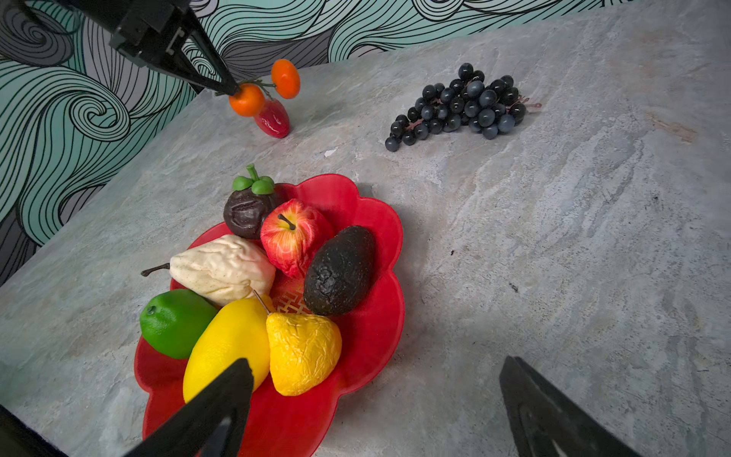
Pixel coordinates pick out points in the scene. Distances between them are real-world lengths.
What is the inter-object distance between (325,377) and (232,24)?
2.607 feet

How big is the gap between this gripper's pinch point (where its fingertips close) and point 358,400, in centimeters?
13.6

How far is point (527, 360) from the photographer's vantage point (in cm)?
18.9

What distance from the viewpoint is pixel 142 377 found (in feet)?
0.691

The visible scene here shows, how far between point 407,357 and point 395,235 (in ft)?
0.310

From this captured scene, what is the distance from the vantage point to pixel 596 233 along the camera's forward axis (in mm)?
226

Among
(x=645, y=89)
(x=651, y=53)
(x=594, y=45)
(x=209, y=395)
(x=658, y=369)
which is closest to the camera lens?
(x=209, y=395)

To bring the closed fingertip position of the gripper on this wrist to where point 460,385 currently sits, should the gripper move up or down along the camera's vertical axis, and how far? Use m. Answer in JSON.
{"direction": "down", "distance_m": 0.062}

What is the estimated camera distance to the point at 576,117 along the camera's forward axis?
1.007ft

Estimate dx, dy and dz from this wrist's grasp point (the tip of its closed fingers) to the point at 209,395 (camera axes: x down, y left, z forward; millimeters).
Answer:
(-5, 46, -22)

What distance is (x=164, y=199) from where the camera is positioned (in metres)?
0.466

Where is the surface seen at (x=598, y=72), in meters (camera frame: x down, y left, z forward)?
(-0.190, -0.295, 0.341)

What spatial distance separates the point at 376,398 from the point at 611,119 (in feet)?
1.210

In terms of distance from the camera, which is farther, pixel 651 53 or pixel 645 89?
pixel 651 53

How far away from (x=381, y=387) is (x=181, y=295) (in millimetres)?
186

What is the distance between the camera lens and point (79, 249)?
447mm

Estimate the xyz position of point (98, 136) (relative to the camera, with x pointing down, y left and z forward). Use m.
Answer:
(-0.193, 0.649, 0.599)

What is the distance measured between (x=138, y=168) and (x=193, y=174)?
20.5cm

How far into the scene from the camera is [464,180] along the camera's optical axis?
0.299m

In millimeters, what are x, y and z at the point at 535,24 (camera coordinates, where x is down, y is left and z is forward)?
(-335, -283, 456)

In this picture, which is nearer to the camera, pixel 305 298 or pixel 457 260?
pixel 305 298

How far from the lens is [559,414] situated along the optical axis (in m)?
0.067

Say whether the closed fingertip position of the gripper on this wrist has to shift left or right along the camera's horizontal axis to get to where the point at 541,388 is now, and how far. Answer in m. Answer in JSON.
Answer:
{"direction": "right", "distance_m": 0.050}

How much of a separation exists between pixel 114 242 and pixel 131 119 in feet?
1.316

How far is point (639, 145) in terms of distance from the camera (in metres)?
0.263

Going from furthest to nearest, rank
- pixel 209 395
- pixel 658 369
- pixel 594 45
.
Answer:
pixel 594 45, pixel 658 369, pixel 209 395
